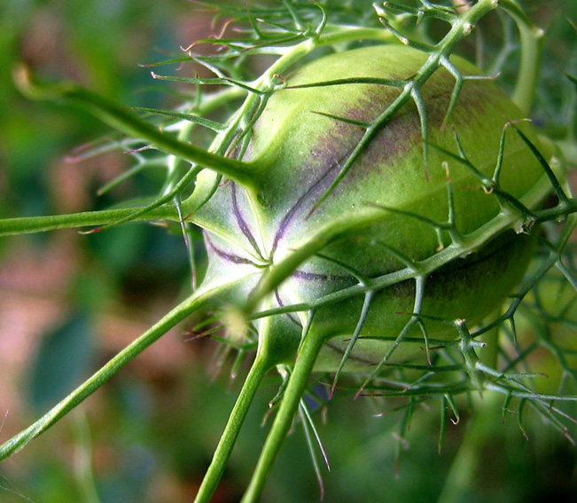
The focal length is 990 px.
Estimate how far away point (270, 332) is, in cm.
7.7
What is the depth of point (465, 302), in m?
0.08
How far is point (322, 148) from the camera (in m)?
0.08
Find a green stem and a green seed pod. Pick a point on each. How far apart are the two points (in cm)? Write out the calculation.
Green stem: pixel (133, 125), depth ≈ 5.7 cm
Green seed pod: pixel (375, 200), depth ≈ 7.4 cm
Offset across the image ≈ 1.6 cm
Depth offset = 7.4 - 5.7 = 1.7 cm
Total distance = √(offset across the image² + depth offset²) = √(1.6² + 1.7²) = 2.3 cm
